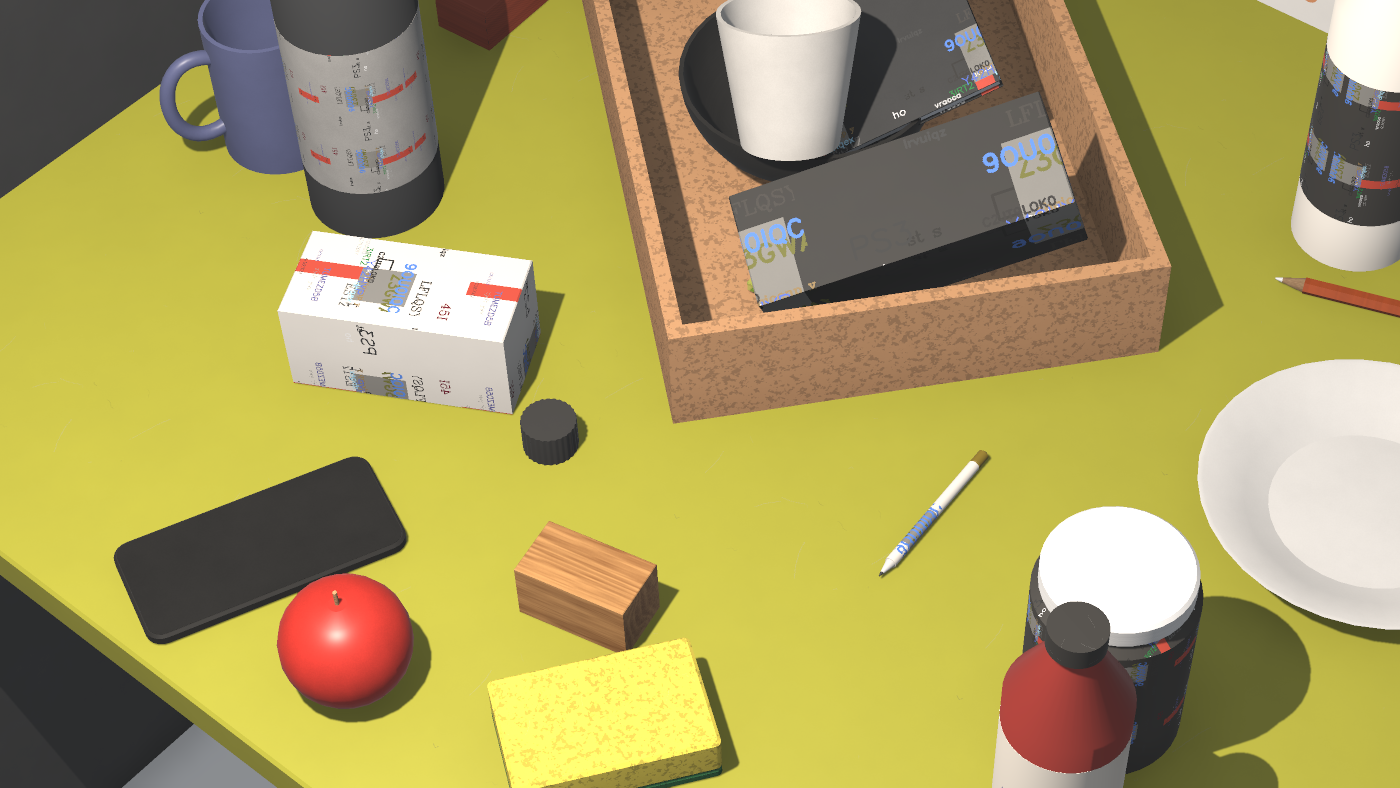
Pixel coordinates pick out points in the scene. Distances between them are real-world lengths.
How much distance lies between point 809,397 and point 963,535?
13.4 centimetres

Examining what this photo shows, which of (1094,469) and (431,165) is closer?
(1094,469)

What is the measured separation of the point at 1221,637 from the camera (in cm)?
143.7

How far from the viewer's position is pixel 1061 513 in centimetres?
149.8

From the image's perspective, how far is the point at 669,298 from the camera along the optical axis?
1.517m

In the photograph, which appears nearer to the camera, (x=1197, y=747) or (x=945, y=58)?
(x=1197, y=747)

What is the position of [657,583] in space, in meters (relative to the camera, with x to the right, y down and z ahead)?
(-0.024, 0.106, 1.444)

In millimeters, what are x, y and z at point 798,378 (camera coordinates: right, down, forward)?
(59, -9, 1540)

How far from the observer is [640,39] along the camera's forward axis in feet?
5.832

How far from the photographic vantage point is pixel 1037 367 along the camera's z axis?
1.570m

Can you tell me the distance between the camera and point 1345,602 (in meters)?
1.434

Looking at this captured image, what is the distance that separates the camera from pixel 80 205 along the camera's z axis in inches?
66.56

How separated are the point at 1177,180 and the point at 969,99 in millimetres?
156

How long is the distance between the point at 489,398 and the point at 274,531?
0.502ft

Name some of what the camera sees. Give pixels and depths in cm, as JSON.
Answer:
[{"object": "pen", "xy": [934, 511], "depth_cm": 149.3}, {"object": "box", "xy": [912, 211], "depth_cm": 151.8}]

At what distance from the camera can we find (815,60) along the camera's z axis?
155.3 centimetres

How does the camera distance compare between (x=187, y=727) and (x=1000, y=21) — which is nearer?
(x=1000, y=21)

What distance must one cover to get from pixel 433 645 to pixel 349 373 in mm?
201
